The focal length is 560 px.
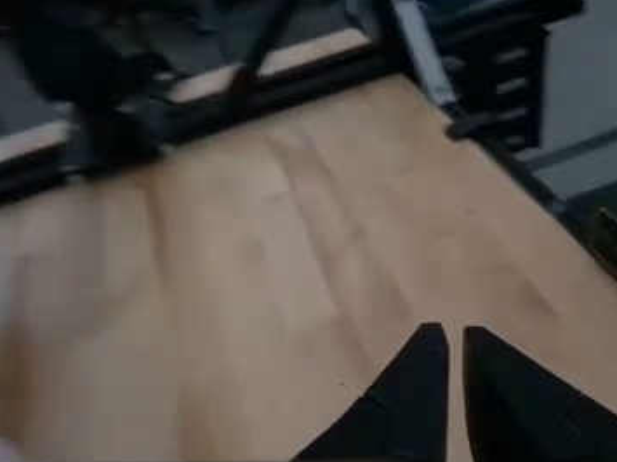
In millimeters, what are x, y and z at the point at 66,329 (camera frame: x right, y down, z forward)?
(-207, 87, 527)

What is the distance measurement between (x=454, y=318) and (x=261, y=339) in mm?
153

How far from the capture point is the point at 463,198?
0.524 metres

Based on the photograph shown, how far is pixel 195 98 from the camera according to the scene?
805mm

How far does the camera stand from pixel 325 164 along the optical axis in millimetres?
632

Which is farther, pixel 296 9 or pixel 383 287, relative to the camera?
pixel 296 9

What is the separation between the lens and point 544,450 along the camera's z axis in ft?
0.188

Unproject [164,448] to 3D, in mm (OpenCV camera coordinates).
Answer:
(-98, 150, 401)

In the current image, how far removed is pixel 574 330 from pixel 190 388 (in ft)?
0.944

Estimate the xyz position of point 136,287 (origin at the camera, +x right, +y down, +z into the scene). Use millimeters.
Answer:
(-155, 53, 548)

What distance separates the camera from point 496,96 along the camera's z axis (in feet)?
2.641

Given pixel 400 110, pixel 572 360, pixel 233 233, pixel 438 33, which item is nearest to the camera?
pixel 572 360

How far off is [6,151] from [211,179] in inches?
13.20

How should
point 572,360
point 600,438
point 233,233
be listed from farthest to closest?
point 233,233 → point 572,360 → point 600,438

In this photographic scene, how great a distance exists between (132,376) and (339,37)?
63.0 centimetres

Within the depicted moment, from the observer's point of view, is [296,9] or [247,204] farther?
[296,9]

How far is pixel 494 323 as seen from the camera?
1.324 ft

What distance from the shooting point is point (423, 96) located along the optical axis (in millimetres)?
699

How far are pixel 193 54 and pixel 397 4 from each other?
105.63 inches

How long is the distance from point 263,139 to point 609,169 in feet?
5.369

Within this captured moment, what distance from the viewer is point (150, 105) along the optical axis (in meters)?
0.762

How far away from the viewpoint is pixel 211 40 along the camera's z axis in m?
3.309

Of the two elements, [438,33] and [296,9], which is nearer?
[296,9]
